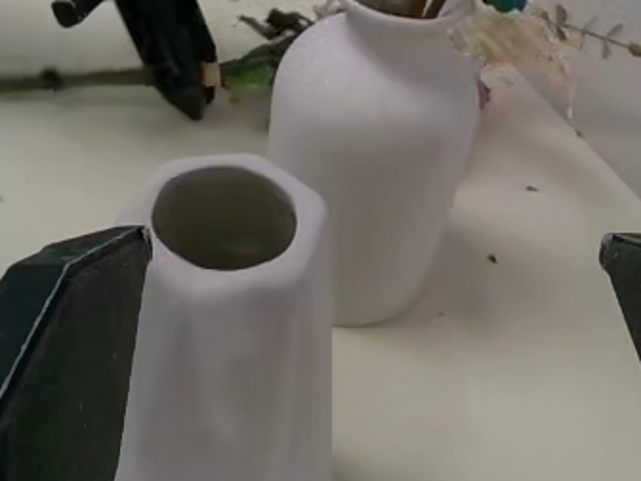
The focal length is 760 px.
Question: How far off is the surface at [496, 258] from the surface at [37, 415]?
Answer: Approx. 31 cm.

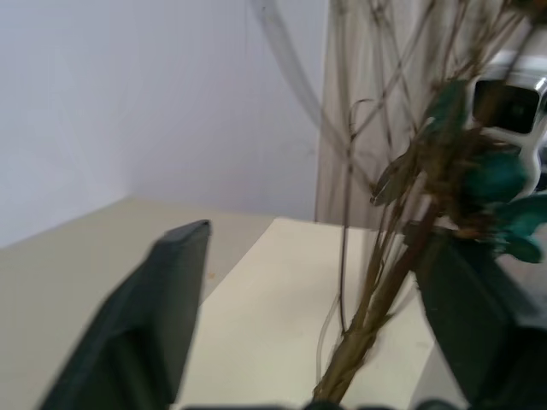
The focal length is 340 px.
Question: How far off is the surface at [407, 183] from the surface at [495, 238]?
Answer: Approx. 2 cm.

